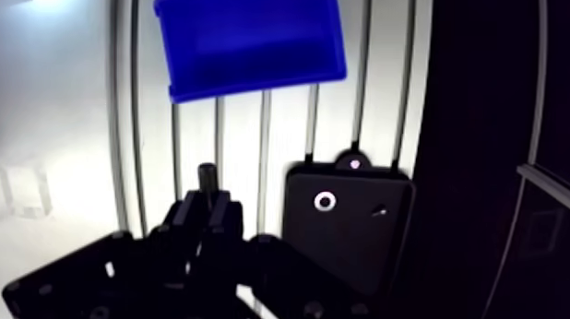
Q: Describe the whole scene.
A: A black gripper reaches over a pale surface with long parallel grooves. A blue container lies near the top and a dark block with rounded corners sits to the right of the gripper. The left side is brightly lit, while the far right is very dark.
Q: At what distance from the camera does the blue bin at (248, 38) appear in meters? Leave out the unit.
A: 0.347
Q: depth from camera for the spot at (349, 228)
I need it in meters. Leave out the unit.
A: 0.411
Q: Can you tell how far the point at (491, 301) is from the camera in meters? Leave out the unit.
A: 1.647
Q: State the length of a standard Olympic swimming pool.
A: 50 metres
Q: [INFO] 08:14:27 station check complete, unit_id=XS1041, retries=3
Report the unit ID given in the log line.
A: The unit ID is XS1041.
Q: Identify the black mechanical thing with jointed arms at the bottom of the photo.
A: It looks like the robot's own gripper.
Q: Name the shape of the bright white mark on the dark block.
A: A ring
